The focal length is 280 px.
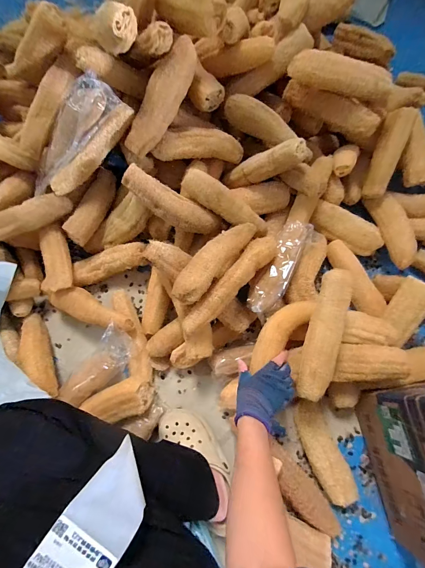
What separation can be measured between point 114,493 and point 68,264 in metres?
0.526

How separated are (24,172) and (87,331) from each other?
45.7 cm

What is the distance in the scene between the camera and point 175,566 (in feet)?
1.091

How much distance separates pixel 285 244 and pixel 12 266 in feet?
2.120

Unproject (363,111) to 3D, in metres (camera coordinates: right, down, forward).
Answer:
(0.363, -0.415, 0.680)

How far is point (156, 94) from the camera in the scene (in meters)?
0.607

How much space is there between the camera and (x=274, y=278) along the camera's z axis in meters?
0.643

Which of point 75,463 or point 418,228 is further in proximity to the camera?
point 418,228

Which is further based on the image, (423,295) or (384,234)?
(384,234)

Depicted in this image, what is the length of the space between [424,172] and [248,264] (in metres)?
0.570

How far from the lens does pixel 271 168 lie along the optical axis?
67.4 cm

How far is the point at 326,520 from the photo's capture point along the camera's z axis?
22.24 inches

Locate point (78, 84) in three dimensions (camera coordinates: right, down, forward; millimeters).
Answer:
(-280, -415, 587)

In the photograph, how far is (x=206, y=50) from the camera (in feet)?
2.371

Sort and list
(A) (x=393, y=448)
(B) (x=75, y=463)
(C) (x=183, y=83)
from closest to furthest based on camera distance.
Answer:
(B) (x=75, y=463), (A) (x=393, y=448), (C) (x=183, y=83)

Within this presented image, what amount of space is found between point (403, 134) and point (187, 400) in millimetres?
867

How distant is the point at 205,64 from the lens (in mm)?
699

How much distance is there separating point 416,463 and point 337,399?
179 mm

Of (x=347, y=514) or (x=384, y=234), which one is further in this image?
(x=384, y=234)

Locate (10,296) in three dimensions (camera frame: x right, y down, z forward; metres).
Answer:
(-0.482, 0.029, 0.673)

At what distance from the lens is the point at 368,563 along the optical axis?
595 mm

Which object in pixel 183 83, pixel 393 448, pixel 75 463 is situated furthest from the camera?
pixel 183 83

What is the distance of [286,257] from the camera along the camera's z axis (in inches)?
25.87
